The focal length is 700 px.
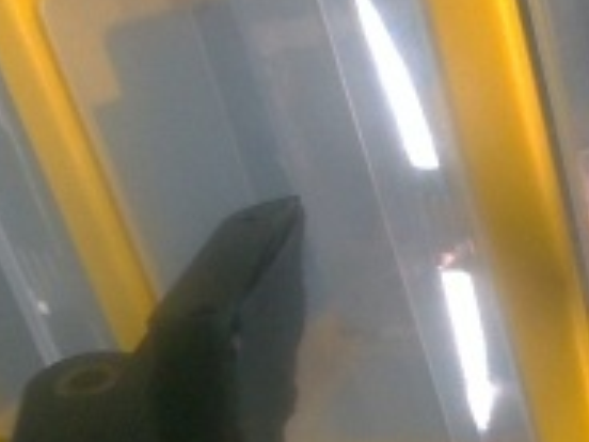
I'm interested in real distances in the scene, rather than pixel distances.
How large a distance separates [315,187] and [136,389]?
7.2 cm

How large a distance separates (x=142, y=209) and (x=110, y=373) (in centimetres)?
8.8

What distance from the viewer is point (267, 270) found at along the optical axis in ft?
0.285

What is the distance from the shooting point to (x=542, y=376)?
0.115m

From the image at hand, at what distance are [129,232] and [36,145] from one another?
2.6 cm

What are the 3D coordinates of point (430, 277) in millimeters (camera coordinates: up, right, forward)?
(-9, 23, 115)

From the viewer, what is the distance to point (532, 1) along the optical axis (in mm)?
102

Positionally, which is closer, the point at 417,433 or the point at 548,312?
the point at 548,312

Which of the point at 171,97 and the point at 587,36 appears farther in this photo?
the point at 171,97

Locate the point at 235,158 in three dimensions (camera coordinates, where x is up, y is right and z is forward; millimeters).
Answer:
(12, -11, 141)

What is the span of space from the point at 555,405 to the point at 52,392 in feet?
0.273

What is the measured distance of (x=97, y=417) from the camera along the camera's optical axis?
6.6 cm

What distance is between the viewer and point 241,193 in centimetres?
14.3

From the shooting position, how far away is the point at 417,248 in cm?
11.4

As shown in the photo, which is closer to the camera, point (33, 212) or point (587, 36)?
point (587, 36)

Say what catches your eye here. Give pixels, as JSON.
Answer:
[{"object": "clear drawer handle", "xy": [420, 168]}]

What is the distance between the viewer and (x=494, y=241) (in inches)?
4.35

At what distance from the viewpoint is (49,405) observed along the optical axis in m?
0.068
